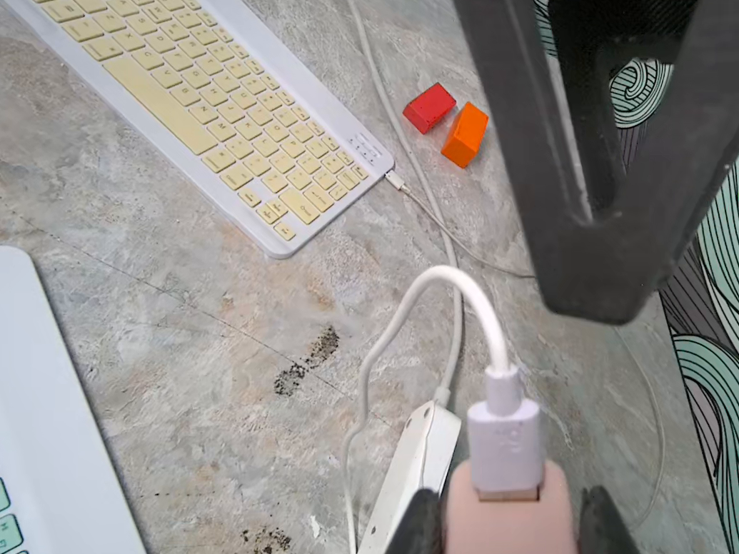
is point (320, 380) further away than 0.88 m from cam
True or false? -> False.
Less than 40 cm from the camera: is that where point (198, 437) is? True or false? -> True.
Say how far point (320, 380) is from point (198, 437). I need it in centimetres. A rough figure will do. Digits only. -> 8
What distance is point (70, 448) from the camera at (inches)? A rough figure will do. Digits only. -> 12
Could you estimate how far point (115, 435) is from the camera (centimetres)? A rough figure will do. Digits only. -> 31
